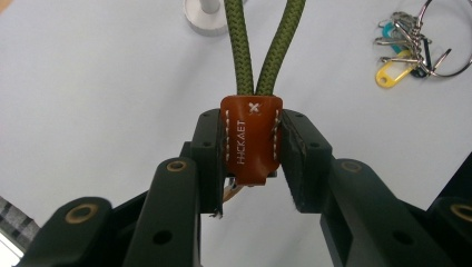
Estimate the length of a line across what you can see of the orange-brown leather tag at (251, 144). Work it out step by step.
Actual size ≈ 4.0 cm
Edges: (251, 96), (251, 185)
Size in pixels = 185 - 96 = 89 px
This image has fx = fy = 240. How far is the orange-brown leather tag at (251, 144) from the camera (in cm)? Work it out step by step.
Depth = focal length * actual size / size in pixels = 240 * 4.0 / 89 = 10.8 cm
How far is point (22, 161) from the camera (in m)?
0.265
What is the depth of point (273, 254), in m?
0.256
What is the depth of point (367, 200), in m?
0.063
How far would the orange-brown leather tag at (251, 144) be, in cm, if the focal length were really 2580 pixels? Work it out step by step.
Depth = focal length * actual size / size in pixels = 2580 * 4.0 / 89 = 116.0 cm
